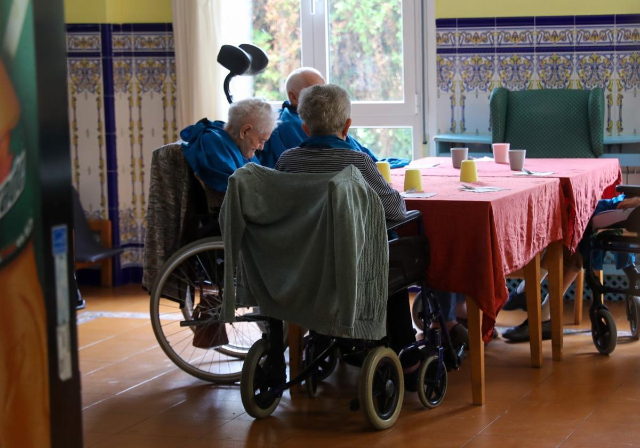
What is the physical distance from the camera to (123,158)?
10200 millimetres

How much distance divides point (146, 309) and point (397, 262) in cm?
413

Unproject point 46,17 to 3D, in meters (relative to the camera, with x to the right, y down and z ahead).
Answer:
(-0.25, -0.19, 1.45)

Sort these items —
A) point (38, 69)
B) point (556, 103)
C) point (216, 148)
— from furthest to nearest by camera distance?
point (556, 103)
point (216, 148)
point (38, 69)

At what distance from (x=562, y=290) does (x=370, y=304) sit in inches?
84.3

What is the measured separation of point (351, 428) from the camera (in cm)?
511

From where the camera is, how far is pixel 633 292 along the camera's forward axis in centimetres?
638

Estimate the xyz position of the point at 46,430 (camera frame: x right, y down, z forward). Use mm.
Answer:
(-275, 207, 1581)

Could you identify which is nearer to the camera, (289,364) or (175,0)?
(289,364)

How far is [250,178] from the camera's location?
4.83 m

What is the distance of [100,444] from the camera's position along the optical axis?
4.97 meters

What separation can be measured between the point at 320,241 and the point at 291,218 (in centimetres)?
17

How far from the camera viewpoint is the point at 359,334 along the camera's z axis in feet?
15.1

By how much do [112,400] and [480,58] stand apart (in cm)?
427

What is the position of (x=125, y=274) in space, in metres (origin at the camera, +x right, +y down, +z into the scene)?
(-1.28, 0.33, 10.37)

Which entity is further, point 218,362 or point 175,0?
point 175,0

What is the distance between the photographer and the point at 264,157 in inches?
263

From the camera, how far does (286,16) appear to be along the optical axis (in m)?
10.0

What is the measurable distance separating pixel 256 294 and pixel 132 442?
61 cm

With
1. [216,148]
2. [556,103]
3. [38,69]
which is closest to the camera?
[38,69]

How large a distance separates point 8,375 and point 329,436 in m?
3.48

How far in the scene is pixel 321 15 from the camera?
32.4 feet

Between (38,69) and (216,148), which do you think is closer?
(38,69)
